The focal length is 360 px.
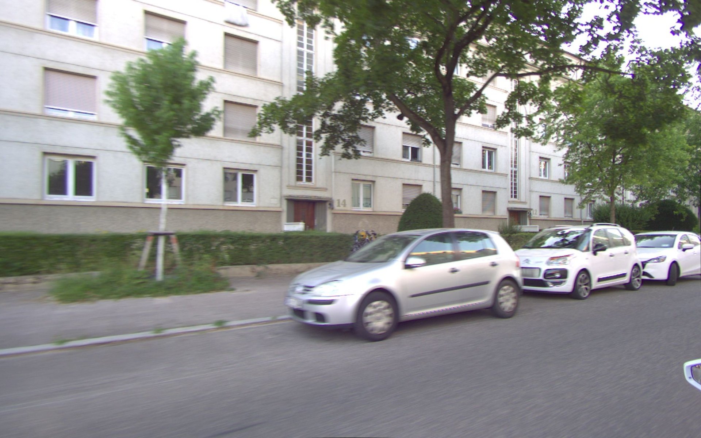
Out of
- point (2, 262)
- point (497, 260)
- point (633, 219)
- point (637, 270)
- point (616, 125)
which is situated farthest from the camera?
point (633, 219)

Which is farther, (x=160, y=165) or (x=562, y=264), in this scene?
(x=160, y=165)

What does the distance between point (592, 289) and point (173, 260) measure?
1050cm

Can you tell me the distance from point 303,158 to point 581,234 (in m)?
13.8

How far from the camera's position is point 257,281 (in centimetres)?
919

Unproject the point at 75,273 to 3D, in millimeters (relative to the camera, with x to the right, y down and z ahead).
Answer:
(-5623, 1010, 7280)

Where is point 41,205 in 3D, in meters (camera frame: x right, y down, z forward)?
(-11.40, -0.58, 13.16)

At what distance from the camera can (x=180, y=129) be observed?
834cm

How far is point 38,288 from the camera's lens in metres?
7.47

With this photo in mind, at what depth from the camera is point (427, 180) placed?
22.9m

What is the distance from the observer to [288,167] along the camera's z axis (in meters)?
18.2

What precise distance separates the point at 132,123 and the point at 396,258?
6224mm

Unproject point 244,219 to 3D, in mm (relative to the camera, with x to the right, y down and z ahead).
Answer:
(-5124, -118, 16863)

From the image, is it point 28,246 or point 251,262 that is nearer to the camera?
point 28,246

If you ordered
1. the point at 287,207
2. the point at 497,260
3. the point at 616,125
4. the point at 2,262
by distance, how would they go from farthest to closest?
1. the point at 287,207
2. the point at 616,125
3. the point at 2,262
4. the point at 497,260

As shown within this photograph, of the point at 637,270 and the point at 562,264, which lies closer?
the point at 562,264

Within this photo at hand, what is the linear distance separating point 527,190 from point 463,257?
26.0 meters

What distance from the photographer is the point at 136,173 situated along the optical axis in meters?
14.7

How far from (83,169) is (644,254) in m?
23.7

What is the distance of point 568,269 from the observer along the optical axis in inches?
302

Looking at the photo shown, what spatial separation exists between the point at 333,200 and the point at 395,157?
4.93m

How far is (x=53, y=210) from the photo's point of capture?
13.3 meters

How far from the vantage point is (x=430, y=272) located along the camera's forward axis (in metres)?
5.24
